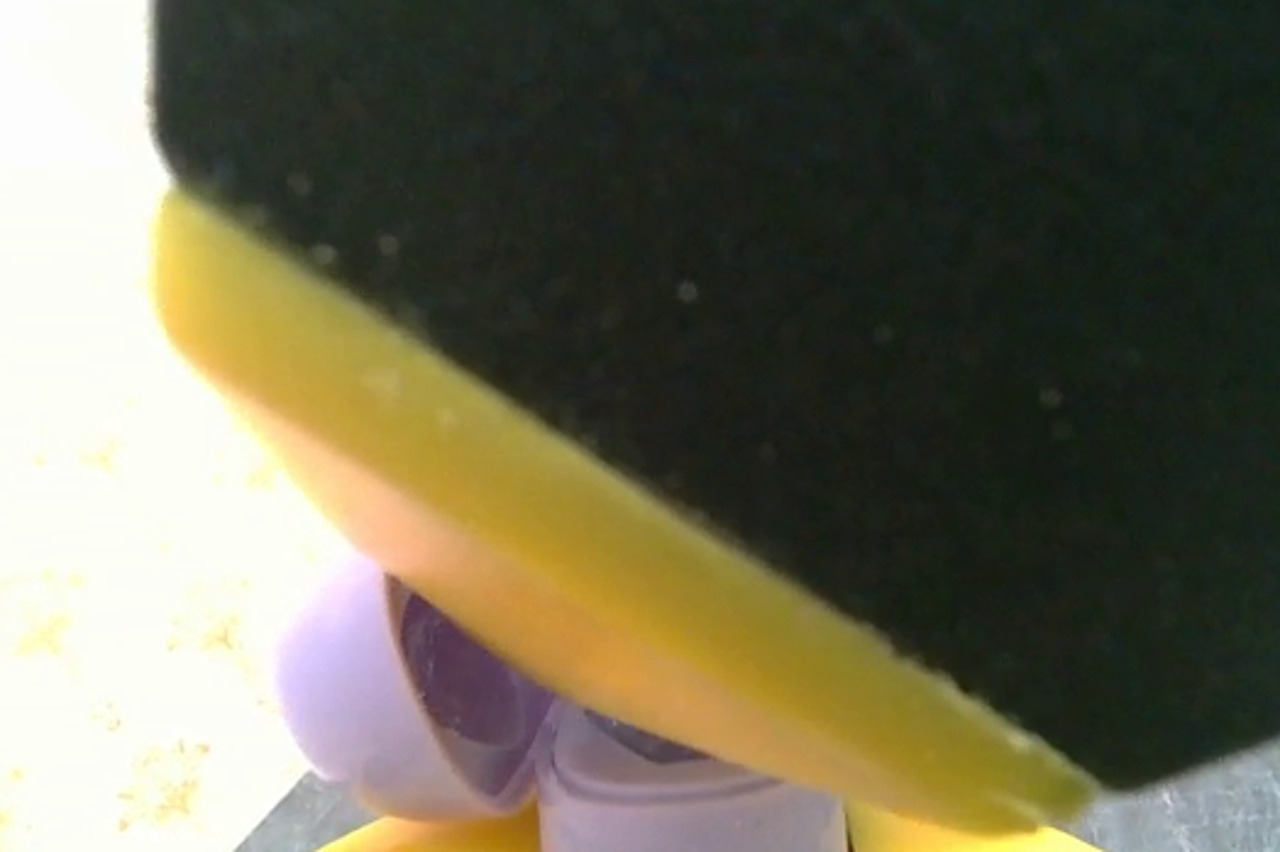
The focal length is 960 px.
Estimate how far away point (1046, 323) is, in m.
0.027
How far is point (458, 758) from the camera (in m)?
0.063
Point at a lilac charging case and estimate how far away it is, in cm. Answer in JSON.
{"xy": [406, 714], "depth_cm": 6.1}
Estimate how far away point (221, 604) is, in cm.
55.5
